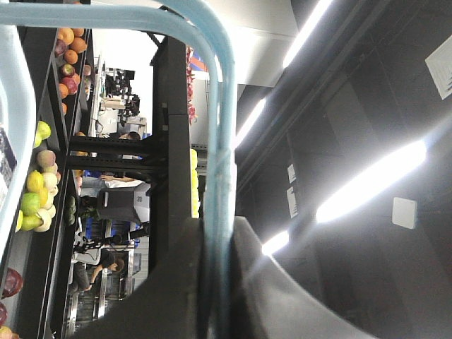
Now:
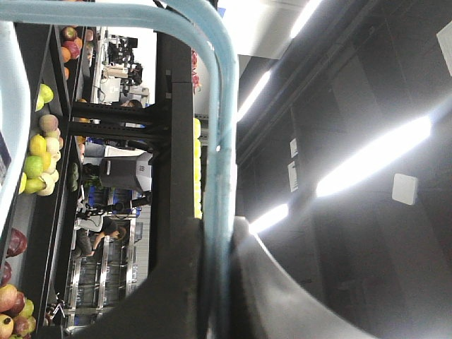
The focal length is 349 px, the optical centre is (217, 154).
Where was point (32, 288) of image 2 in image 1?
[28, 328]
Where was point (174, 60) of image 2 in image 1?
[170, 93]
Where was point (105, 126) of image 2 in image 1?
[103, 159]
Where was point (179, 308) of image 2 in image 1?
on the gripper
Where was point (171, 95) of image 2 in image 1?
[168, 127]
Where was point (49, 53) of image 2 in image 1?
[47, 90]
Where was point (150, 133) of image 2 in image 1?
[147, 164]
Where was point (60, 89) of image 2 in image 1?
[58, 124]
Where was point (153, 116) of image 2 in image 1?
[150, 147]
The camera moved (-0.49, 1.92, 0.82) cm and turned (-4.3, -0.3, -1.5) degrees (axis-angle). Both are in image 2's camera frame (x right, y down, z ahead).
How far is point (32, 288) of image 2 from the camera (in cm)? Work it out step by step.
Same point in image 1: (28, 328)
Lens distortion: small
Without the rotation = (28, 328) rotated by (4.3, 0.3, 1.5) degrees = (33, 291)
Parallax in y = 291 - 288 = 3 px, too small to triangulate
Depth ≈ 143.6 cm
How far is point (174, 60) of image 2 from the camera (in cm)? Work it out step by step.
Same point in image 1: (170, 93)
Lens distortion: small
Without the rotation = (170, 93) rotated by (4.3, 0.3, 1.5) degrees = (173, 64)
Parallax in y = 64 - 60 = 4 px, too small to triangulate
Depth ≈ 172.2 cm
